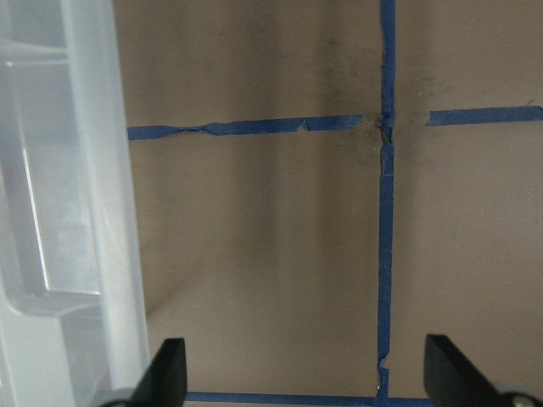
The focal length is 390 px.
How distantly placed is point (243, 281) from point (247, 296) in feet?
0.044

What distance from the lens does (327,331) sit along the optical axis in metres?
0.327

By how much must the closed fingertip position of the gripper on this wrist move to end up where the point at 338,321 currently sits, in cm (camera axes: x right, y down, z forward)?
(4.1, 4.0, 16.4)

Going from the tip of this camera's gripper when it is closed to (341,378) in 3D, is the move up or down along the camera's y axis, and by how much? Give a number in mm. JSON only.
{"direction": "down", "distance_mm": 93}

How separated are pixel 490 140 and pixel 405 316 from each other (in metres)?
0.149

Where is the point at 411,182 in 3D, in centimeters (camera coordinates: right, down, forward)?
(9.9, -1.3, 28.8)

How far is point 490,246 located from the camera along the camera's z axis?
0.965 feet

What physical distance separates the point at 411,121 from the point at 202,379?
281 mm

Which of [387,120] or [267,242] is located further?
[267,242]

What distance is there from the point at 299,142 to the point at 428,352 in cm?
18.2

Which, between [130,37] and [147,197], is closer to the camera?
[130,37]

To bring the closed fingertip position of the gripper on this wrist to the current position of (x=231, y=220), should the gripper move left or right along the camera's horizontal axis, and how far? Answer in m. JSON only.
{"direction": "left", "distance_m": 0.047}

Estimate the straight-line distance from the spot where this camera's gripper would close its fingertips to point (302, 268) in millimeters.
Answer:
156

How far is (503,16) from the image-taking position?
0.836ft

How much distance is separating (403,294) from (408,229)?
0.055 metres

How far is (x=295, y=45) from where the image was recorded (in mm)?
273

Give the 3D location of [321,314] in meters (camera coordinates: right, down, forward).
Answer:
(0.037, 0.094, 0.324)

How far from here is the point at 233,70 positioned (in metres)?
0.282

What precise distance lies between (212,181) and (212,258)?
64 millimetres

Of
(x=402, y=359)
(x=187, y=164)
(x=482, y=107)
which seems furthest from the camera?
(x=402, y=359)

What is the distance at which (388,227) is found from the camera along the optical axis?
0.299m

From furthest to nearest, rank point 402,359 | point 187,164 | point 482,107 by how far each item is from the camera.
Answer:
point 402,359, point 187,164, point 482,107

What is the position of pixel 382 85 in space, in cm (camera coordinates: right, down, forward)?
(7.4, -8.1, 27.4)

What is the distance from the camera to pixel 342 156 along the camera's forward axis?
28.9cm

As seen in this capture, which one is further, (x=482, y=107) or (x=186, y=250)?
(x=186, y=250)

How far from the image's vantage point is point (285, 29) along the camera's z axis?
27.1cm

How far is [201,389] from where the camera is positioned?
1.166 ft
